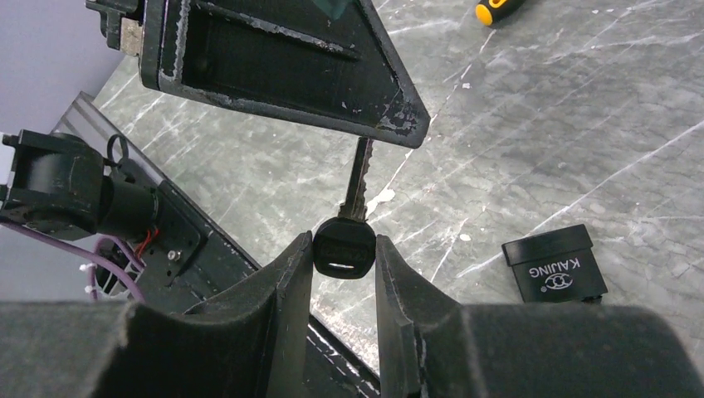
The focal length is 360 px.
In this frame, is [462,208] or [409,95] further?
[462,208]

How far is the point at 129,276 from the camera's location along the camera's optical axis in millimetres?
413

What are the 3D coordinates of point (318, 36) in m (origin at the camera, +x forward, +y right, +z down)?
(0.108, -0.012, -0.048)

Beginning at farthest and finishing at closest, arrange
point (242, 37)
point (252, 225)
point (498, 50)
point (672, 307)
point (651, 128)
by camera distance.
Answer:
point (252, 225) → point (498, 50) → point (651, 128) → point (672, 307) → point (242, 37)

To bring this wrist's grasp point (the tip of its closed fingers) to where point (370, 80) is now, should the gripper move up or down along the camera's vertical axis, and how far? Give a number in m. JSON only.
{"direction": "up", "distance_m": 0.056}

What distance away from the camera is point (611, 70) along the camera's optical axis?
29.0 centimetres

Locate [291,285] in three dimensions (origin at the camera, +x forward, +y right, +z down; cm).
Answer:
(9.3, -1.7, 2.3)

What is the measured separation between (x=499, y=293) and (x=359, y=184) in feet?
0.63

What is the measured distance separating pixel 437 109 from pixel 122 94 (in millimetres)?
480

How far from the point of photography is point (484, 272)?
28.3 centimetres

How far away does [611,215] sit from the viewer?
26.2 cm

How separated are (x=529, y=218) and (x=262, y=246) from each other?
0.818ft

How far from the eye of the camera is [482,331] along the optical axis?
0.03m

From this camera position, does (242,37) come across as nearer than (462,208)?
Yes

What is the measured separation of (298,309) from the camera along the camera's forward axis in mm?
102

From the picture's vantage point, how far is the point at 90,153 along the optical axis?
0.34 m

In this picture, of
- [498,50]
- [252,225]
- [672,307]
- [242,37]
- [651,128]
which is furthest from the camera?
[252,225]

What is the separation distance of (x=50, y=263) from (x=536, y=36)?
25.33 inches

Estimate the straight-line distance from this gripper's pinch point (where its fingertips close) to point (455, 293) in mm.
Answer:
171

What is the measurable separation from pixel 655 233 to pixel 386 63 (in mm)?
249

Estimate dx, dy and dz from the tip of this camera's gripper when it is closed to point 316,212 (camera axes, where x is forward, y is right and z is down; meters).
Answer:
(0.206, -0.035, -0.004)

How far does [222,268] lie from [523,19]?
38.3cm

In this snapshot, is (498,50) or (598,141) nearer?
(598,141)

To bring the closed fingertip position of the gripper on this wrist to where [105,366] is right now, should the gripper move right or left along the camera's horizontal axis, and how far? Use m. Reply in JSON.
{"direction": "left", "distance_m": 0.016}

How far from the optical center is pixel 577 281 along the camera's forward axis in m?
0.24

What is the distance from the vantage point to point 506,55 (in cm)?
32.7

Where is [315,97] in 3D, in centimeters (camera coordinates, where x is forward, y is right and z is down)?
(11.5, -1.4, -3.2)
